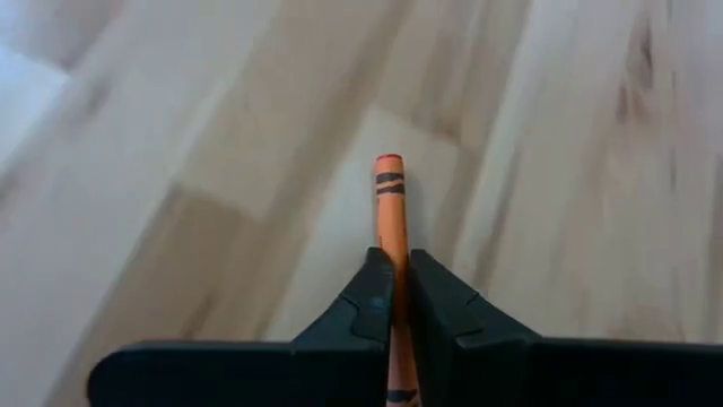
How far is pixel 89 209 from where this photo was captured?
9.7cm

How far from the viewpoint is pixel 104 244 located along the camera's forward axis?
96mm

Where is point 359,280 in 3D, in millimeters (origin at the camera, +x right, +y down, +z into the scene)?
(-1, 17, 82)

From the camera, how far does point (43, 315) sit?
9.0cm

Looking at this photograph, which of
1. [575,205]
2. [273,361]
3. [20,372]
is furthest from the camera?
[575,205]

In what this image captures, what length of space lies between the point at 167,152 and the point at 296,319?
59 mm

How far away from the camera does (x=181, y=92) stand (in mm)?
108

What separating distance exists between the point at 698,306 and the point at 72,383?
18.2cm

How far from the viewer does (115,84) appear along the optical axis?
0.105m

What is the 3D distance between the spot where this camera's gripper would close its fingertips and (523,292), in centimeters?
3.9

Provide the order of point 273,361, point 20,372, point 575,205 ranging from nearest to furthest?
point 273,361 < point 20,372 < point 575,205

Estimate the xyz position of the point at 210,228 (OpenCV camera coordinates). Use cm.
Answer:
(-4.2, 0.6, 10.1)

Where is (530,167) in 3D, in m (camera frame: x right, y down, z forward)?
(0.054, -0.013, 0.119)

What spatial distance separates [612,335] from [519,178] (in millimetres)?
56

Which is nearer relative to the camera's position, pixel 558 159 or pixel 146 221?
pixel 146 221

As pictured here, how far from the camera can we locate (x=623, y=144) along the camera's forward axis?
127mm

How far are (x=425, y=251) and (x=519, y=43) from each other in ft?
0.278

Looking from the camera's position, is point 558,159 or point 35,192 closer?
point 35,192

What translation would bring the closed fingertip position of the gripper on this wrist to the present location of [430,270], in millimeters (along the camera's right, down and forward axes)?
(6, -4, -21)

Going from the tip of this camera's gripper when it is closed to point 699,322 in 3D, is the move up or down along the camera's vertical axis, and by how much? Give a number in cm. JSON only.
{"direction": "down", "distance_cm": 1.8}

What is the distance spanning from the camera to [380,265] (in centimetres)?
9.1

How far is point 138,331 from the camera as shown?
0.092 metres

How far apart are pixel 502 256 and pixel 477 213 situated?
0.015 m

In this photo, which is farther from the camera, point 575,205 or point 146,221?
point 575,205

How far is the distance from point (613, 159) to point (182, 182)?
0.456ft

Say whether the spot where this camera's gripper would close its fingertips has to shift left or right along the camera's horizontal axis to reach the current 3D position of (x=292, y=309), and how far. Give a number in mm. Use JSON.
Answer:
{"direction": "left", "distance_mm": 30}

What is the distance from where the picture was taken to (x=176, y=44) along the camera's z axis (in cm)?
11.1
